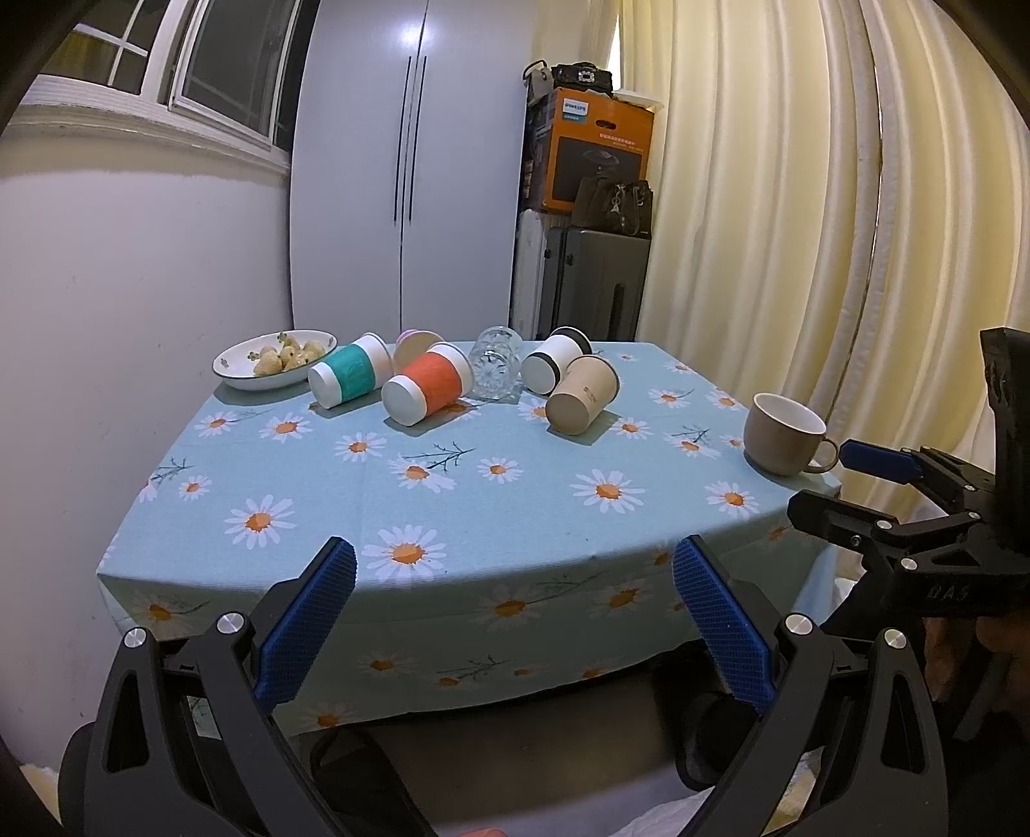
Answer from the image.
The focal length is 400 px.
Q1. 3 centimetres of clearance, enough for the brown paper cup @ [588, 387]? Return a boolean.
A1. False

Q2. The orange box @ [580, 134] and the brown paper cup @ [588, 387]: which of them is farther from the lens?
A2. orange box

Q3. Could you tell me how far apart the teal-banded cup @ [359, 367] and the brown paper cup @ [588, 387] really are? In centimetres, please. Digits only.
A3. 26.3

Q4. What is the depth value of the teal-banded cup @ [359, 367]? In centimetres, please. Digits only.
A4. 43.9

